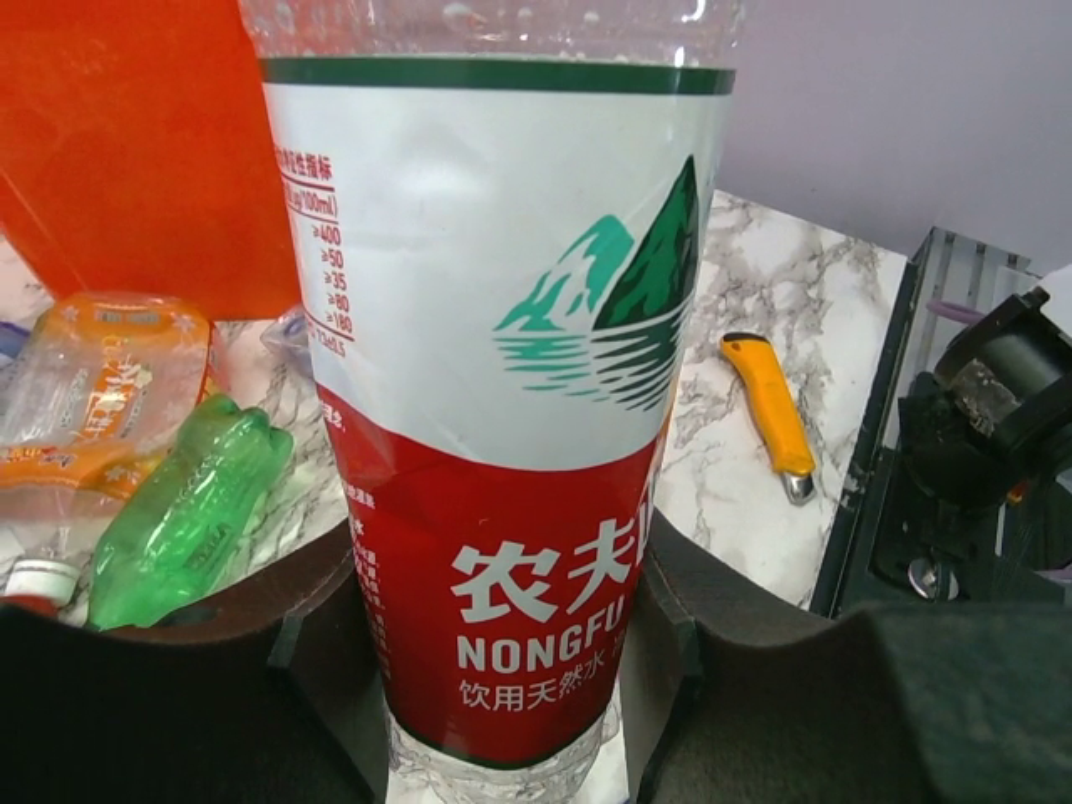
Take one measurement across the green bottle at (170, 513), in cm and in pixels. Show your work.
Real span: about 6.0 cm
Endpoints: (136, 491), (231, 554)
Span in pixels = sqrt((231 - 136)^2 + (554 - 491)^2) = 114 px
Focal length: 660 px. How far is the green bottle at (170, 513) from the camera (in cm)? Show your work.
Distance = focal length * real span / span in pixels = 660 * 6.0 / 114 = 34.7 cm
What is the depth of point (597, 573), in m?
0.093
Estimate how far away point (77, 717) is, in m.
0.043
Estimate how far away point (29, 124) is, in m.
0.371
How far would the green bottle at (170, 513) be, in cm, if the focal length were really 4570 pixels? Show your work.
Distance = focal length * real span / span in pixels = 4570 * 6.0 / 114 = 240.5 cm
